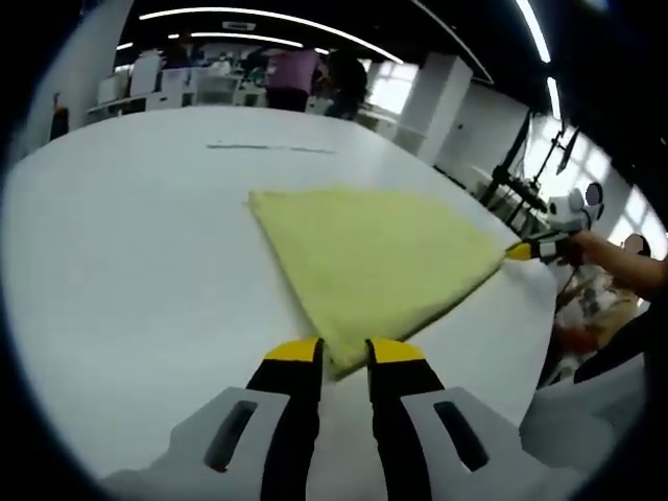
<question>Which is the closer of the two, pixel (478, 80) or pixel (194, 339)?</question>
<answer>pixel (194, 339)</answer>
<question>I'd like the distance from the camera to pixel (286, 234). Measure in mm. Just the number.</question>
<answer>208</answer>
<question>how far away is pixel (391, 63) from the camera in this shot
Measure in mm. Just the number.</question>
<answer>4320</answer>
